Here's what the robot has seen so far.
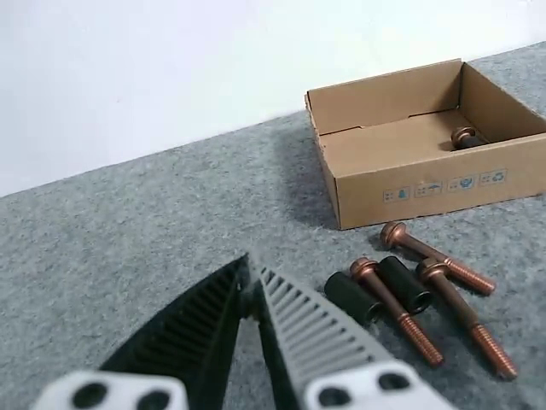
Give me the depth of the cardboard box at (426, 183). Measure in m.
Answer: 0.259 m
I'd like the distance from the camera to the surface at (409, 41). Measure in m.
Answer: 0.450 m
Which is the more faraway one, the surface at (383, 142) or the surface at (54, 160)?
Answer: The surface at (54, 160)
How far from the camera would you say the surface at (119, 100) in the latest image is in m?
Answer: 0.408 m
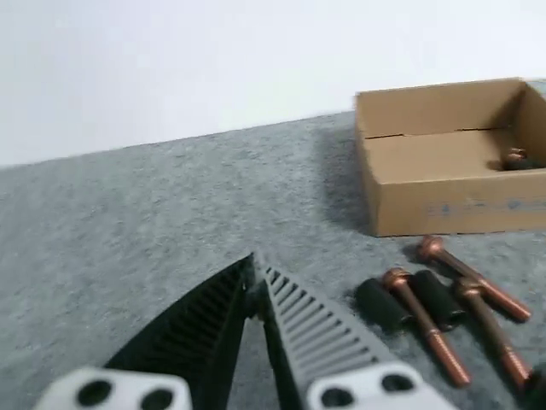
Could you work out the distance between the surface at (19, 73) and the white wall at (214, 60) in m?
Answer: 0.197 m
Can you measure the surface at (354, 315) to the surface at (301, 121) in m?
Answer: 0.268 m
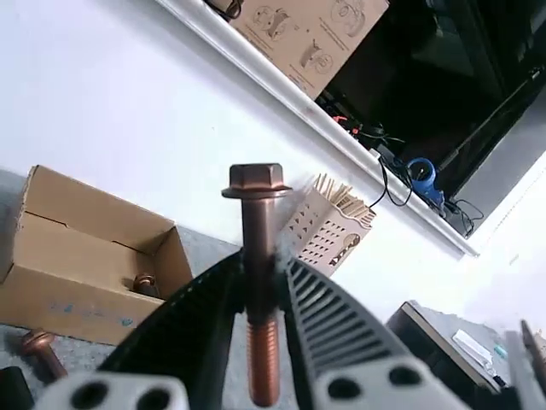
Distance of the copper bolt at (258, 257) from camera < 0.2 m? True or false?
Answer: True
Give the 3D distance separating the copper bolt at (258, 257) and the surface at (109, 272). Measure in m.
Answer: 0.302 m
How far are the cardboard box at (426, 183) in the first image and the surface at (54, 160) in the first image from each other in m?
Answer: 0.382 m
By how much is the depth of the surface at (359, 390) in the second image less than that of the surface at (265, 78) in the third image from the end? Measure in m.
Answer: 0.358 m
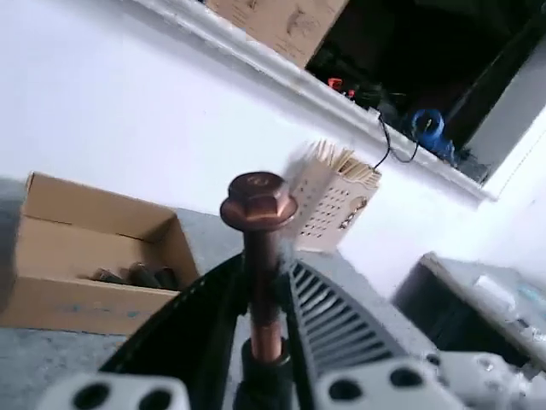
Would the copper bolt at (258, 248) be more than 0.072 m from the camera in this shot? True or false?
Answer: True
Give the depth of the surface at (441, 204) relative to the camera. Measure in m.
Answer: 1.122 m
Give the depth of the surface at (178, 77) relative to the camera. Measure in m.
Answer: 0.492 m
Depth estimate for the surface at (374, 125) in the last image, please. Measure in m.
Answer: 0.749 m
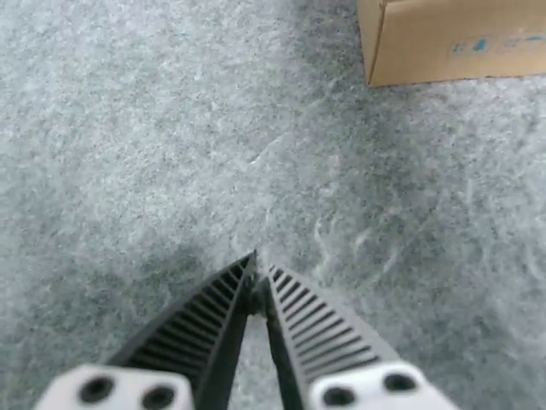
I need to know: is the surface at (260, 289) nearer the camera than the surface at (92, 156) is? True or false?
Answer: True
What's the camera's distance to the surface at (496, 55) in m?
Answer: 0.173 m
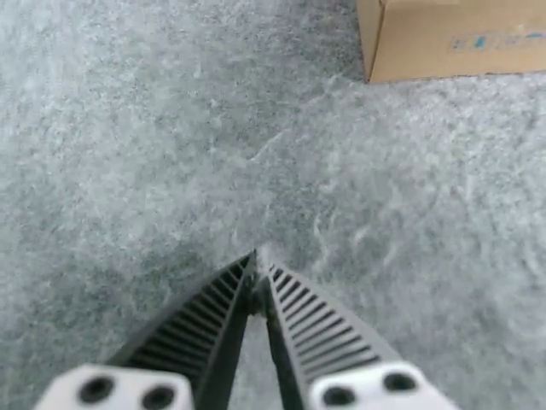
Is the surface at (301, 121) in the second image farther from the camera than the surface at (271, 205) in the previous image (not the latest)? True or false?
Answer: True
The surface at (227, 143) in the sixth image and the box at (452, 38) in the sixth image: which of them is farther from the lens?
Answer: The surface at (227, 143) in the sixth image
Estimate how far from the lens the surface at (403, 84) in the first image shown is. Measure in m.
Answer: 0.372 m
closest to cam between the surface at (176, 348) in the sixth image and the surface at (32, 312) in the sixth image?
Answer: The surface at (176, 348) in the sixth image
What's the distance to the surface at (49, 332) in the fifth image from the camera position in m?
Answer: 0.170 m
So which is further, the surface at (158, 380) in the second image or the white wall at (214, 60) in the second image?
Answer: The white wall at (214, 60) in the second image
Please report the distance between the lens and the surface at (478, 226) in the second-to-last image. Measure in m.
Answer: 0.165 m
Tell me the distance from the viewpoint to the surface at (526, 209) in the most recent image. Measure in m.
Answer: 0.165 m
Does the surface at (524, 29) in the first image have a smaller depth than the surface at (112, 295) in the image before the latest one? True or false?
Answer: False
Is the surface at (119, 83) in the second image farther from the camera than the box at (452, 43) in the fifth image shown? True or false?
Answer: True
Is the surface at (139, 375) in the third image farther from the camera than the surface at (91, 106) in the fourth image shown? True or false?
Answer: False
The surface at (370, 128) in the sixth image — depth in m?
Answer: 0.186 m
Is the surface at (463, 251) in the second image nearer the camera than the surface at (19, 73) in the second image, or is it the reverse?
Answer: The surface at (463, 251) in the second image
